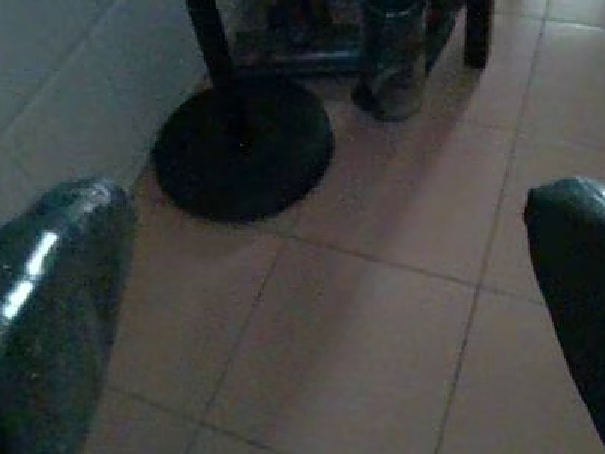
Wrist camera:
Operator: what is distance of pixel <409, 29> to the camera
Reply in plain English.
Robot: Relative to the camera, pixel <409, 29> sits at a depth of 84.2 centimeters.
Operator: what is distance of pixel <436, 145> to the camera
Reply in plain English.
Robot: Relative to the camera, pixel <436, 145> sits at a depth of 93.9 centimeters.
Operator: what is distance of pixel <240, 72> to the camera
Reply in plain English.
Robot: Relative to the camera, pixel <240, 72> sits at a depth of 102.4 centimeters.
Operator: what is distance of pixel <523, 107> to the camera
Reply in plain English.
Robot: Relative to the camera, pixel <523, 107> sits at a depth of 95.3 centimeters.
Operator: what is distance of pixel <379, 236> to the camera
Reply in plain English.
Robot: Relative to the camera, pixel <379, 236> sits at a depth of 87.2 centimeters.
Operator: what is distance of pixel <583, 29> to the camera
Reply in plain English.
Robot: Relative to the camera, pixel <583, 29> sits at a depth of 102.6 centimeters.
